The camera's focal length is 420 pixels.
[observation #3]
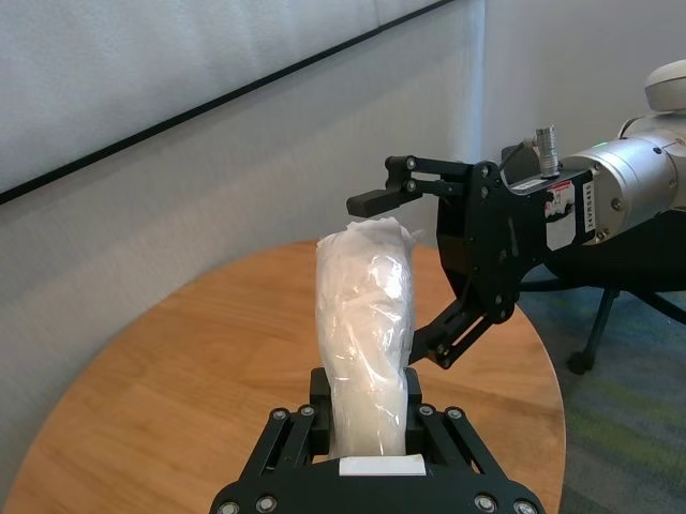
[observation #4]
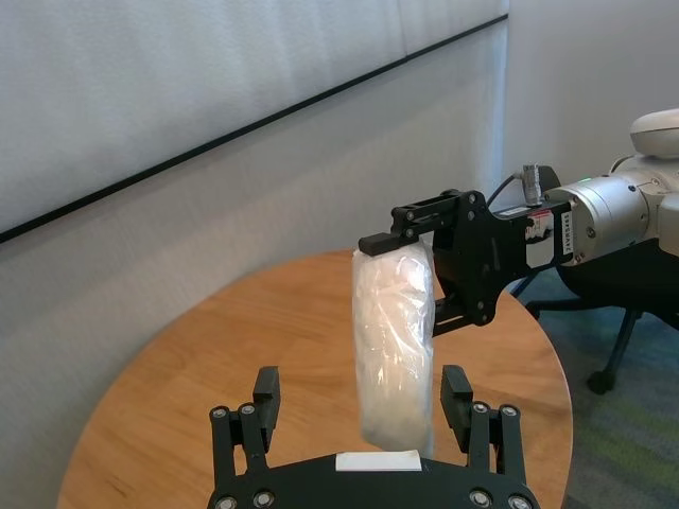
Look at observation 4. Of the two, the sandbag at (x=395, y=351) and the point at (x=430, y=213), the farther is the point at (x=430, y=213).
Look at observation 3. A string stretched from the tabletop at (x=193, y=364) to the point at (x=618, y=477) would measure 103.1 cm.
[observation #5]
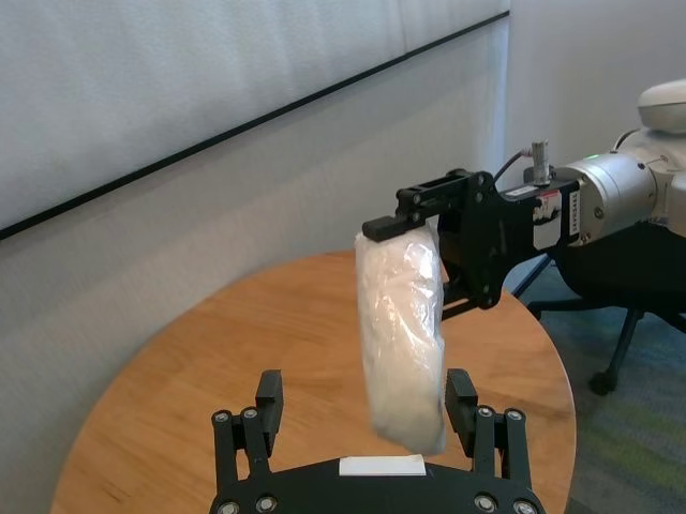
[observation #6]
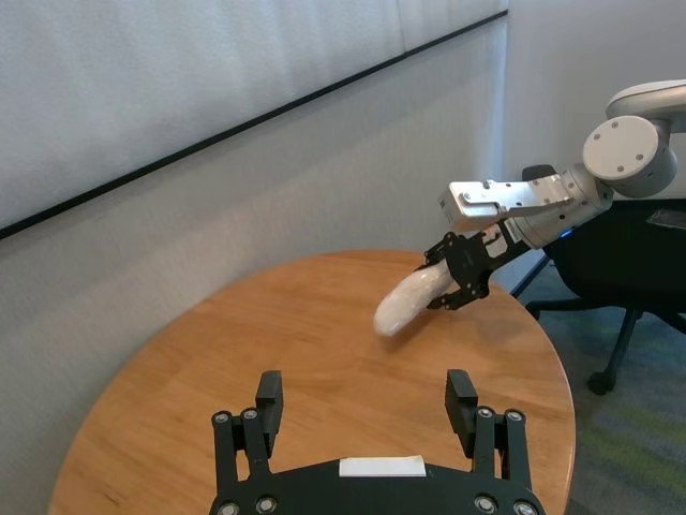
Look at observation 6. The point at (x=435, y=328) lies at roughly 53.8 cm from the camera.
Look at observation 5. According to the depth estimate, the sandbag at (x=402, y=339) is 19.0 cm from the camera.
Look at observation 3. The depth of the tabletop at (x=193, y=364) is 54.2 cm.
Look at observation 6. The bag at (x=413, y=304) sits 51.2 cm from the camera.
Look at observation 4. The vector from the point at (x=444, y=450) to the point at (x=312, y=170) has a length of 58.3 cm.
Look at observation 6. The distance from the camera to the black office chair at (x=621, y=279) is 98.5 cm.
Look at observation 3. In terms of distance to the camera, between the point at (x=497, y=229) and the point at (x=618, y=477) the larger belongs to the point at (x=618, y=477).
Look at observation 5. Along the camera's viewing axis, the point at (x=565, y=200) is 27.5 cm out.
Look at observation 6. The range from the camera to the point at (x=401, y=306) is 51.0 cm.
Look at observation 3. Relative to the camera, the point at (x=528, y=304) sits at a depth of 150.7 cm.
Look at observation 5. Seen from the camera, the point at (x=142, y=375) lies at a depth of 60.9 cm.
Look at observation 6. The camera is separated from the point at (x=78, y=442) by 52.7 cm.
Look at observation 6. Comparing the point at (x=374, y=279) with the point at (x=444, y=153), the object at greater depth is the point at (x=444, y=153).
